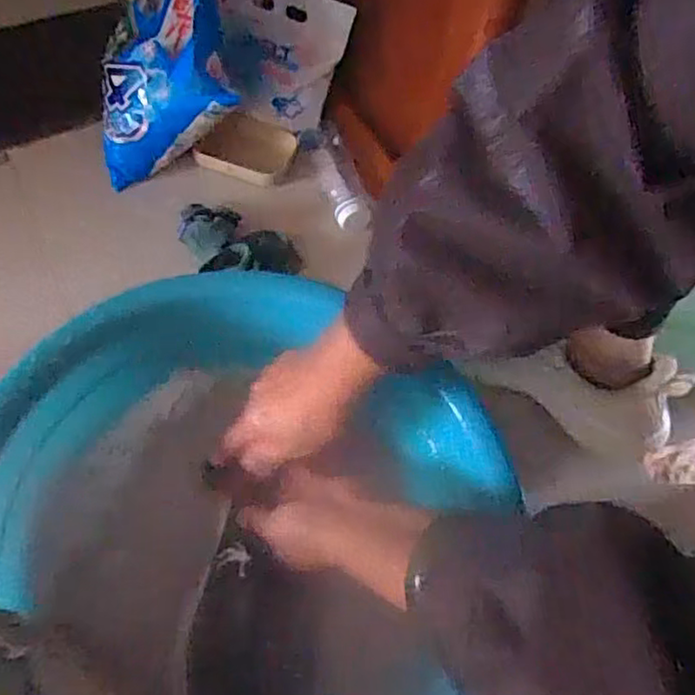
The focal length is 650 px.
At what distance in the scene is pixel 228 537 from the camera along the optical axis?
550 millimetres

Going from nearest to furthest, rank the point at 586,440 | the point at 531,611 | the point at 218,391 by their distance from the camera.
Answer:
1. the point at 531,611
2. the point at 218,391
3. the point at 586,440

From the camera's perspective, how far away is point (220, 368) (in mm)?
608

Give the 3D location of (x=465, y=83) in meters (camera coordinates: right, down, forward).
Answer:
(0.066, -0.148, 0.358)

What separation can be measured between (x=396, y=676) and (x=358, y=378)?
0.753 ft

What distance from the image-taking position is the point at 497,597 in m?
0.343

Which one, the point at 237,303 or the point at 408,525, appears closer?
the point at 408,525

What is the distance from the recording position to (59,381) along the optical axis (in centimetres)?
51.4

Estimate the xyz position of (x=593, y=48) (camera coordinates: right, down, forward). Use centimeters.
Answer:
(10.6, -13.0, 27.9)

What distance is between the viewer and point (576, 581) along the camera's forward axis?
0.333 metres

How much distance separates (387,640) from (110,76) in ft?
2.156

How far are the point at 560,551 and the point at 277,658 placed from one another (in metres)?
0.262

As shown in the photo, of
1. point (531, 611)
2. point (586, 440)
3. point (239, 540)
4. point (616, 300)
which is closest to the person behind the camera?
point (531, 611)

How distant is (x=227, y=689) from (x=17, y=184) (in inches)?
24.31

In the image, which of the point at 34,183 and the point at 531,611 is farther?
the point at 34,183

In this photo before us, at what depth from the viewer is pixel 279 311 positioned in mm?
577

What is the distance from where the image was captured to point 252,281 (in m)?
0.553

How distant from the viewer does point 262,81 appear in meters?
0.811

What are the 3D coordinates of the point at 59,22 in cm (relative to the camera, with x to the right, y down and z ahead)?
(-45.0, -50.9, 94.7)

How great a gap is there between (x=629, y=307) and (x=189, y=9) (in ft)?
1.907

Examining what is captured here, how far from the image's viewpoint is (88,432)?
0.554 metres

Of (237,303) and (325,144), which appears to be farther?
(325,144)

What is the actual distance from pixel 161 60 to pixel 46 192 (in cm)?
23.2
